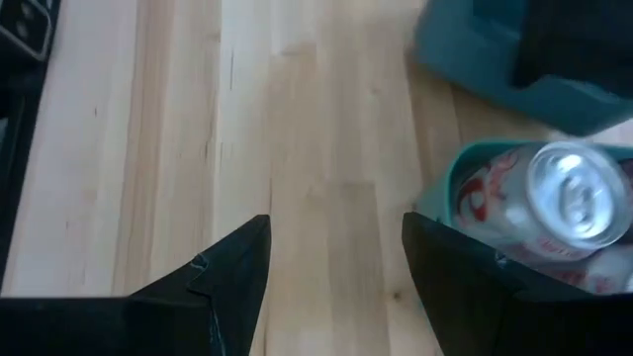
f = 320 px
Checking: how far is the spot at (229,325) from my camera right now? Around 6.8cm.
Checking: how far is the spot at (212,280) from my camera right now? Around 6.3cm.
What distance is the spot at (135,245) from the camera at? Around 24.0cm.
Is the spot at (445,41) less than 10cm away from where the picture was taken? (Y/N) N.
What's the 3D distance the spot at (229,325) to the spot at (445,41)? Around 26.4cm.
